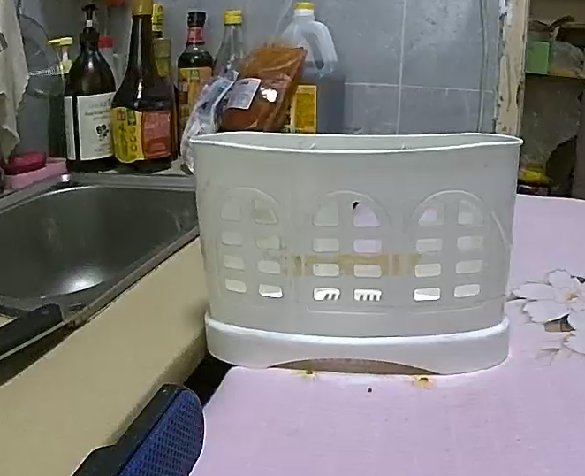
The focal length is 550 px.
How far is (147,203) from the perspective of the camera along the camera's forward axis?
751 millimetres

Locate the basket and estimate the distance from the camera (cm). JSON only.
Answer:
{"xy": [357, 249], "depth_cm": 28.3}

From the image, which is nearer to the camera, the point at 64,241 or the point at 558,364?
the point at 558,364

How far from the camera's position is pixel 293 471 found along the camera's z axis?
226mm

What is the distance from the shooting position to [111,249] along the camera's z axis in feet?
2.55

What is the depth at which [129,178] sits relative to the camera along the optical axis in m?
0.79

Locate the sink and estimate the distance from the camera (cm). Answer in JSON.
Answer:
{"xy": [61, 241], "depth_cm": 75.5}

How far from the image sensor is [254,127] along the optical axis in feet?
2.64

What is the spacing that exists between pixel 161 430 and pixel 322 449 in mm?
160

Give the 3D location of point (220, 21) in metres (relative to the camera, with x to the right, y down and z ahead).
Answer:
(-0.144, -0.382, 0.921)

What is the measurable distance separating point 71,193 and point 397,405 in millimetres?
645

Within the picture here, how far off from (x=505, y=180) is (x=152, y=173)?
2.109ft

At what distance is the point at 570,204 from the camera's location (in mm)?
588

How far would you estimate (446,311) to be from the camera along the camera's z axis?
0.951 ft

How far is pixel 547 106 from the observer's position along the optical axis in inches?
76.63

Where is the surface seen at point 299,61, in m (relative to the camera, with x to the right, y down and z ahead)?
(0.003, -0.266, 0.800)

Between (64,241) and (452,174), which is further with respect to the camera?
(64,241)

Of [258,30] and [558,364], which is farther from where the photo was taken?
[258,30]

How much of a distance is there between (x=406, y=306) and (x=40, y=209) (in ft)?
2.05
